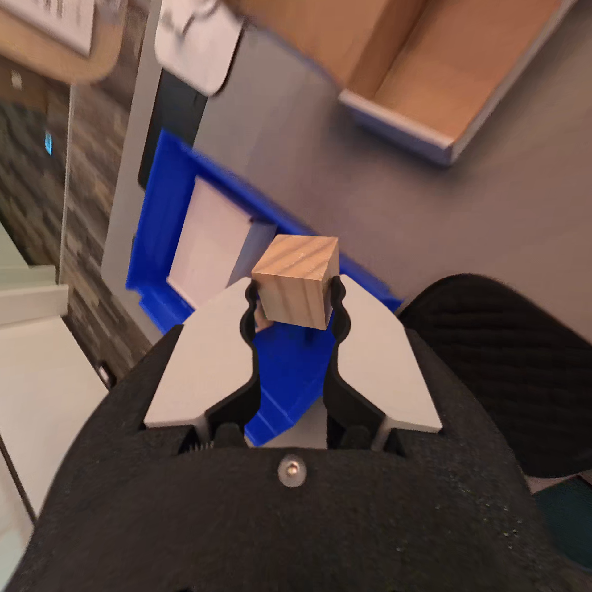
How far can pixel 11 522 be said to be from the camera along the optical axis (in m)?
1.633

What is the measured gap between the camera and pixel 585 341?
0.193 m

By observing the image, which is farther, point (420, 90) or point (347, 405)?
point (420, 90)

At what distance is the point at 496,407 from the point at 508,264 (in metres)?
0.127

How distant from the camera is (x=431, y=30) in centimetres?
21.3

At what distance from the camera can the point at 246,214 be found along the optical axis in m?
0.281

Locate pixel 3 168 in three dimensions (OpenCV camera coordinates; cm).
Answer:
(-361.7, -157.1, 306.9)

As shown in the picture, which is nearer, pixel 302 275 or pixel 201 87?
pixel 302 275

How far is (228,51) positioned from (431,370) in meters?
0.428

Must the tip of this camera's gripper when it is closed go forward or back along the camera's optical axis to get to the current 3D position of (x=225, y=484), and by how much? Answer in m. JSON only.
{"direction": "back", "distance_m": 0.097}

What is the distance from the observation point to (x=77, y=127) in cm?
195.8

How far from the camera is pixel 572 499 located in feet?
0.968

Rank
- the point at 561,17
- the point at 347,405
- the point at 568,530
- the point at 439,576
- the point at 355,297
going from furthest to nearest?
the point at 568,530 → the point at 561,17 → the point at 355,297 → the point at 347,405 → the point at 439,576

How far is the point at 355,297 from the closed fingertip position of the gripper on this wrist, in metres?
0.045

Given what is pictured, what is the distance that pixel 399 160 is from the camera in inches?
9.61

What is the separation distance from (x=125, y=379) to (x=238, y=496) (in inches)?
1.88

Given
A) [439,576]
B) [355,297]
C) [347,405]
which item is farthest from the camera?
[355,297]

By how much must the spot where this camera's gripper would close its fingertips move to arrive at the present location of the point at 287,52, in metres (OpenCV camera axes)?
(-0.008, -0.267, 0.137)

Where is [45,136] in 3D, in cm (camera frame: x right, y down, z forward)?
(-231.2, -147.3, 229.2)

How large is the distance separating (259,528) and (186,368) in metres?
0.046

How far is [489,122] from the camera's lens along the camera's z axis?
0.676 feet

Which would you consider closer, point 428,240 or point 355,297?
point 355,297

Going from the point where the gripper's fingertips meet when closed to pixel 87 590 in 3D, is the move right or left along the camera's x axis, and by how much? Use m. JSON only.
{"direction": "left", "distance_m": 0.029}

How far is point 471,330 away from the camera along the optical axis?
224 mm

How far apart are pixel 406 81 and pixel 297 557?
321mm

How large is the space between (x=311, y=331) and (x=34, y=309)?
3444 mm

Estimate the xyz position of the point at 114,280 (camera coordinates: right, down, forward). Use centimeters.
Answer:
(-41.6, -3.6, 57.0)
